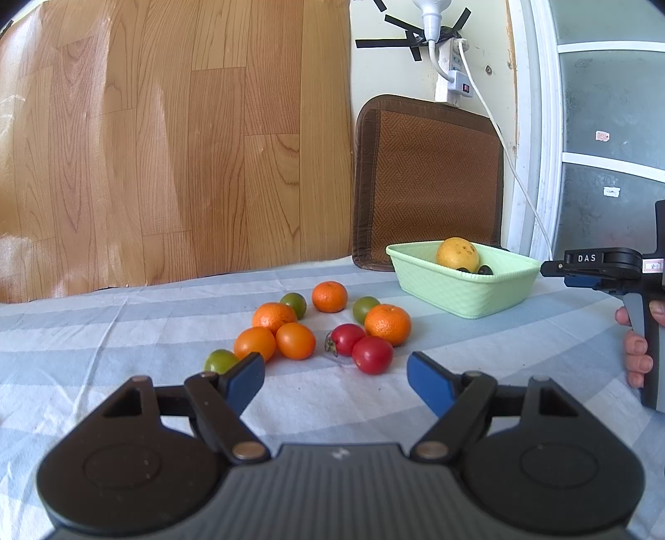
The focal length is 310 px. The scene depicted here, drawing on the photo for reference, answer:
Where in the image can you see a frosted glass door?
(611, 145)

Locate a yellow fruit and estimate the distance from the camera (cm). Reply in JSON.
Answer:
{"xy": [457, 253], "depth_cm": 40.9}

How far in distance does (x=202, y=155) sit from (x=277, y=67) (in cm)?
18.8

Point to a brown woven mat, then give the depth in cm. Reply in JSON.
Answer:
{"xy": [428, 178], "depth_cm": 54.7}

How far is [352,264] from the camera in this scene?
54.3 centimetres

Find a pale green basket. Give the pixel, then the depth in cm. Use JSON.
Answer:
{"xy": [469, 290], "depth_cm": 29.5}

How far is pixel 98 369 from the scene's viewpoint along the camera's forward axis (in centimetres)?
20.0

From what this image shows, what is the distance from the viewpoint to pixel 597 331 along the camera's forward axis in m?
0.278

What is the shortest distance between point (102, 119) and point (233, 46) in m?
0.239

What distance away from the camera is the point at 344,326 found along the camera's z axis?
252 mm

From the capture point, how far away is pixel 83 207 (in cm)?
36.2

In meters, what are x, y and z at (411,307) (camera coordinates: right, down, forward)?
(0.082, 0.025, 0.349)

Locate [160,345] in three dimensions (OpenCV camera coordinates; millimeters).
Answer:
(-166, 55, 249)

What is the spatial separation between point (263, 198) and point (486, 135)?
19.02 inches

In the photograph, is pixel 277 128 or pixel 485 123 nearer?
pixel 277 128

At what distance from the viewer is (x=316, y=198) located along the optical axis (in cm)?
50.4

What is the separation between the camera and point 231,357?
20.6cm

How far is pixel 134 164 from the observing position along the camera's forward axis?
0.377 meters

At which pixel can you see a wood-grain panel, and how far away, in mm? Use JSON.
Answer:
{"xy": [166, 145], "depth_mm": 387}

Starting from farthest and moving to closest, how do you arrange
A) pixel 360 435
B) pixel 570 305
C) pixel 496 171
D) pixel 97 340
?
pixel 496 171, pixel 570 305, pixel 97 340, pixel 360 435

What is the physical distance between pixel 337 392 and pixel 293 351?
0.050m
